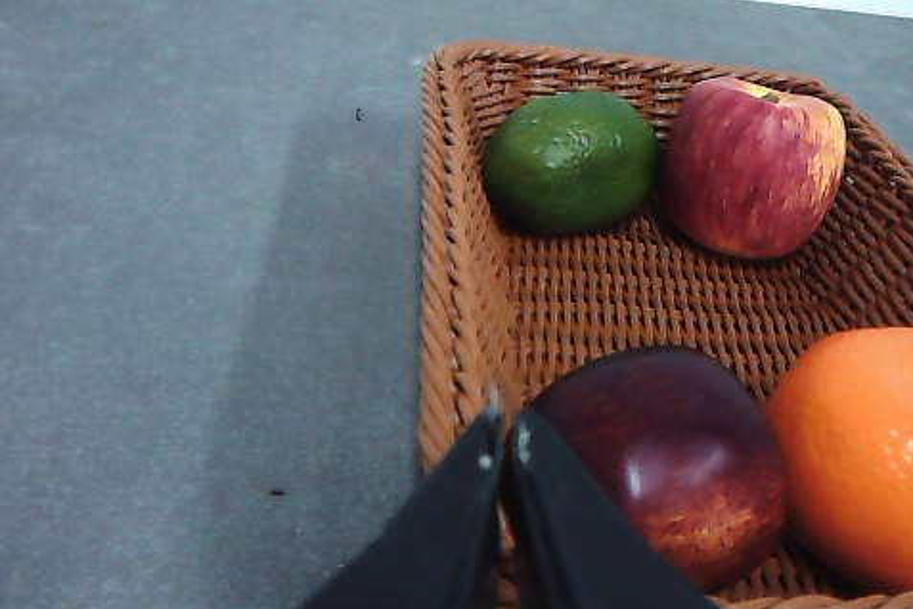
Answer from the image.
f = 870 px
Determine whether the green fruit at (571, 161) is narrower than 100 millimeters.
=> yes
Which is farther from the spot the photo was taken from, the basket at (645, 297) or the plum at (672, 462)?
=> The basket is deeper.
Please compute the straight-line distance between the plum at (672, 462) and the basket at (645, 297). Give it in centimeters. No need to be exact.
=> 15 centimeters
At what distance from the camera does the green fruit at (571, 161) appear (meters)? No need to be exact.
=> 0.34 meters or so.
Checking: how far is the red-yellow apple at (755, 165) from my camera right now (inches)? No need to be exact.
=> Roughly 13 inches from the viewpoint.
